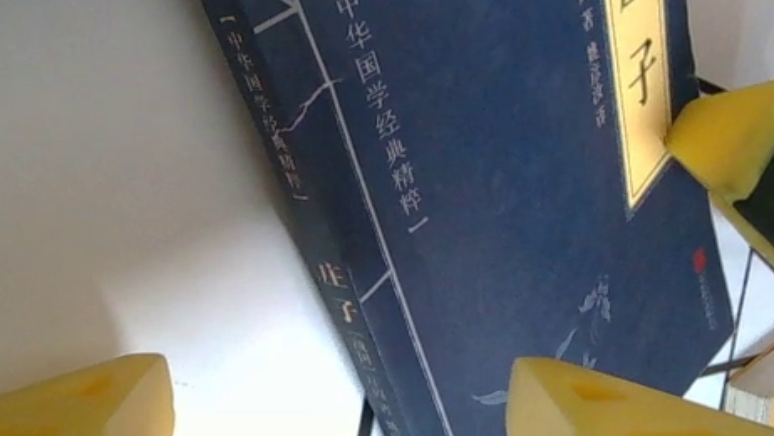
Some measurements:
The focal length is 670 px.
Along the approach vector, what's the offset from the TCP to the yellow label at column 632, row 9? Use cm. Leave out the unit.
8.6
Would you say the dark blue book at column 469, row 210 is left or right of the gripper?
right
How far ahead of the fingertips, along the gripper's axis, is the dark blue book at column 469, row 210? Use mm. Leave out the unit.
39
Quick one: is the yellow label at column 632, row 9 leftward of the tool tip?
no
